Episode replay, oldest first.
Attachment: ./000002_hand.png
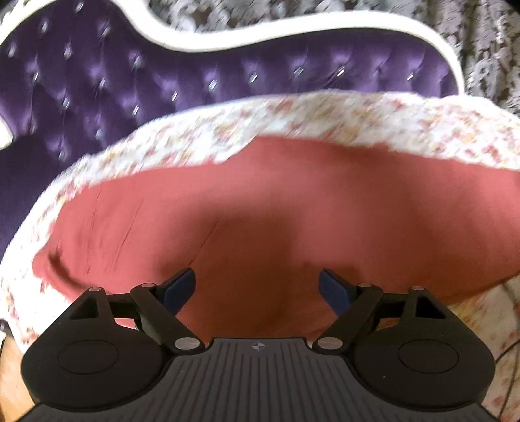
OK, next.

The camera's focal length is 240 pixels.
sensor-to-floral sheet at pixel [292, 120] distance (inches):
15
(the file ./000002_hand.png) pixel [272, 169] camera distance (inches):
11
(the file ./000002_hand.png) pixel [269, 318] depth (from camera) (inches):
7
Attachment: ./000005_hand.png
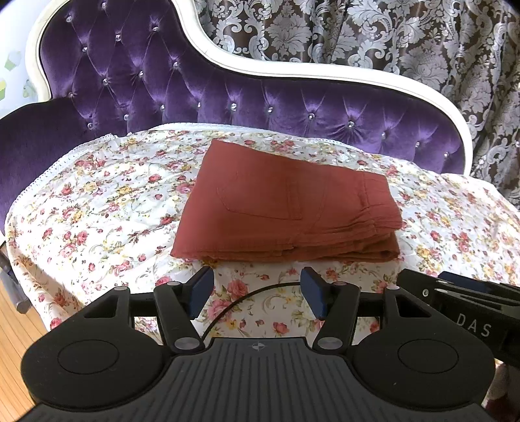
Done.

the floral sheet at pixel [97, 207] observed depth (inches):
13
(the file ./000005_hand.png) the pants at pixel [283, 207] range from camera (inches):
13
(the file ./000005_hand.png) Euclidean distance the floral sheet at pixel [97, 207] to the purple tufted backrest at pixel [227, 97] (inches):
16
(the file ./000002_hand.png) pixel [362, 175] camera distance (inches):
10
